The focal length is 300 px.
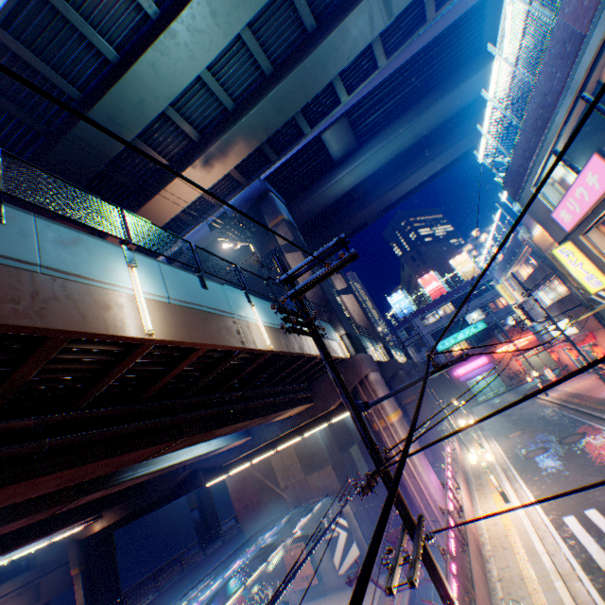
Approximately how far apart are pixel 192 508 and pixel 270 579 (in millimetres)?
15029

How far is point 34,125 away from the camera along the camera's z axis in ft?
48.5

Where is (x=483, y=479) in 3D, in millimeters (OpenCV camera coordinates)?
(10108, 9897, 16891)

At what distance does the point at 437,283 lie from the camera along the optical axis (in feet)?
161

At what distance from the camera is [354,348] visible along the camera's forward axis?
20.2 meters

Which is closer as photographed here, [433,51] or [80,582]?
[433,51]

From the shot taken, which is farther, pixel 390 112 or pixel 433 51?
pixel 390 112

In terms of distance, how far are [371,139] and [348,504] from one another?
32904 mm

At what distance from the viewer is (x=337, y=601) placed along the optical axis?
24.6 m

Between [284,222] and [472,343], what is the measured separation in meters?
36.9

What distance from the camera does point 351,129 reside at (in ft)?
82.4

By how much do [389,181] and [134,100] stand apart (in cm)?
2530

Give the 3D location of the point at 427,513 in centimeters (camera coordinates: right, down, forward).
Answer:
(696, 1174, 1681)

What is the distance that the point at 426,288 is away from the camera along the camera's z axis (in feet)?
163

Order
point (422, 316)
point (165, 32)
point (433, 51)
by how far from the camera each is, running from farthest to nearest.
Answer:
point (422, 316) > point (433, 51) > point (165, 32)

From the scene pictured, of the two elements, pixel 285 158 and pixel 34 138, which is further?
pixel 285 158

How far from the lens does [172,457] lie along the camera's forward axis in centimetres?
1551

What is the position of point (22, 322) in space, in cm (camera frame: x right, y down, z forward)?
(-425, 31, 459)

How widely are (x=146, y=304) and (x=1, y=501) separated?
5533 millimetres

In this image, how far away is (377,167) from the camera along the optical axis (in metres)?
28.4

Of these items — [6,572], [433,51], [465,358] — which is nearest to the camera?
[465,358]

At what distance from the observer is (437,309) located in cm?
4888

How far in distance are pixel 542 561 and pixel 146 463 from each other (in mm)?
15443
